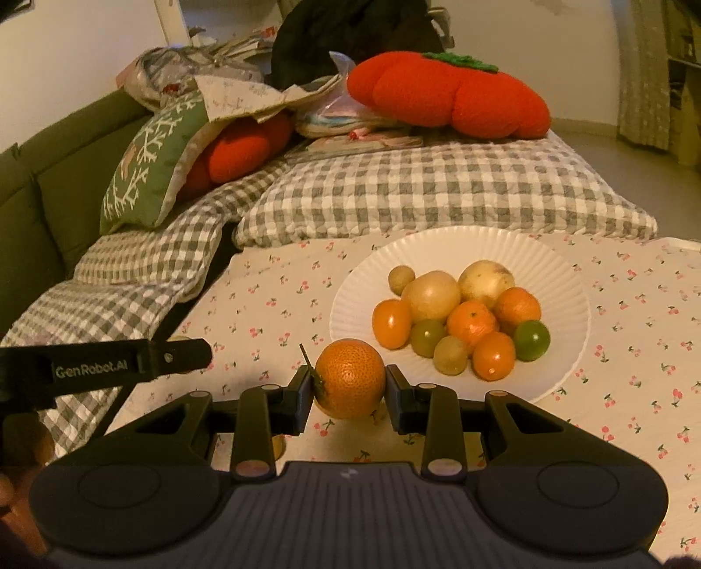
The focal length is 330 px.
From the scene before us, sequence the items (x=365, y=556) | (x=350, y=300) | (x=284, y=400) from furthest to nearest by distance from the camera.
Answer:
(x=350, y=300), (x=284, y=400), (x=365, y=556)

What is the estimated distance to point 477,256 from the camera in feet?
0.970

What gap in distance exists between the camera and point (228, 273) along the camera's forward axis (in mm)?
449

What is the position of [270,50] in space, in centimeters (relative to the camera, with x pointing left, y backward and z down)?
(31.9, -104.1, -103.0)

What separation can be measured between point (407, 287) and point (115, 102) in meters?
1.040

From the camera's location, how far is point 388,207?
396 mm

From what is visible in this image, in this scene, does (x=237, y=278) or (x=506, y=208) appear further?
(x=237, y=278)

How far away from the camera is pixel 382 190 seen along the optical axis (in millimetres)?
399

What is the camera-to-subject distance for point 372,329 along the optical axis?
0.264m

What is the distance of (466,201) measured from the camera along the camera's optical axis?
36.3 cm

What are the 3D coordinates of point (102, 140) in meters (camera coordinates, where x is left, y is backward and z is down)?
(0.705, -0.657, -0.452)

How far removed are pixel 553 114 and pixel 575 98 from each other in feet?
0.693

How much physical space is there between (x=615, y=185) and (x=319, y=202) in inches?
58.62

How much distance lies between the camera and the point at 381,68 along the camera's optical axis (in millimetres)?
432

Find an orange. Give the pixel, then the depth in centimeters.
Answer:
(349, 376), 12.3 centimeters

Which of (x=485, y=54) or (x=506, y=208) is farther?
(x=485, y=54)

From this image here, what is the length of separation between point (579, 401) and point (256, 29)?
2.430m

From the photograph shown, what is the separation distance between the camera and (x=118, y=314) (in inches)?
13.75
